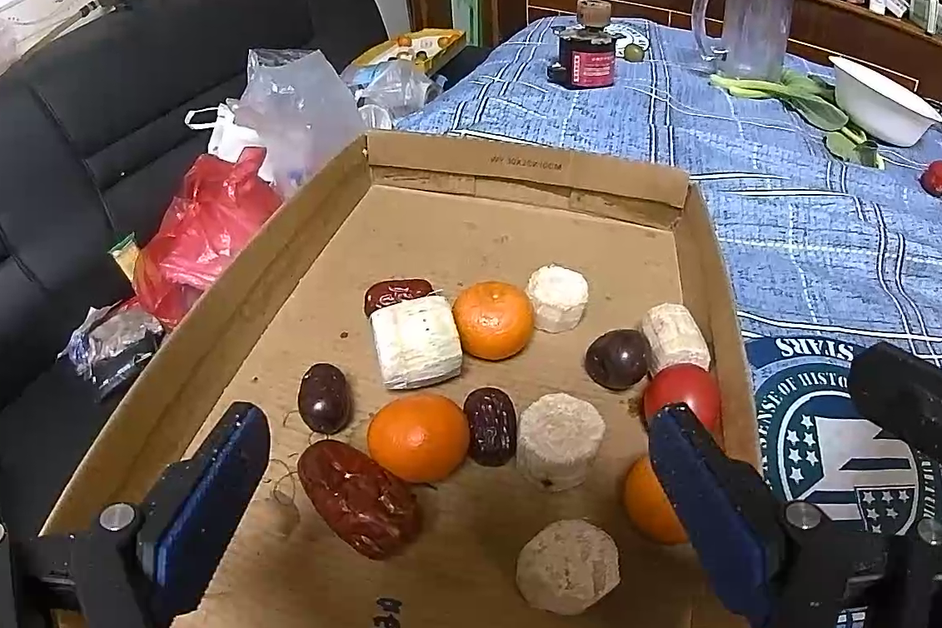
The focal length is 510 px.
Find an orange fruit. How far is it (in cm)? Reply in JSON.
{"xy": [418, 437], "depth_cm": 15.2}
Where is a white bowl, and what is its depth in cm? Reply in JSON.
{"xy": [885, 117], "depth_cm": 36.7}
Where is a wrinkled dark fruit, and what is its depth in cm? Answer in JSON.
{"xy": [353, 494], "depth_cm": 13.8}
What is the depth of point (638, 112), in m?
0.404
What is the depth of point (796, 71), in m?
0.486
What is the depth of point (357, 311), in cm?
23.5
